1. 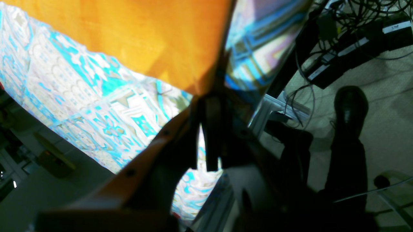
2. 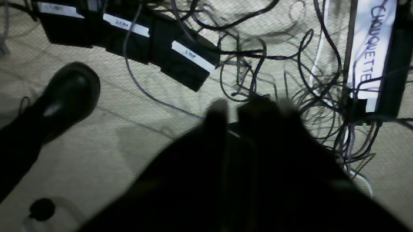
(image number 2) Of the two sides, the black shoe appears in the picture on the left.
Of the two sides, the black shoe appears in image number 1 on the right.
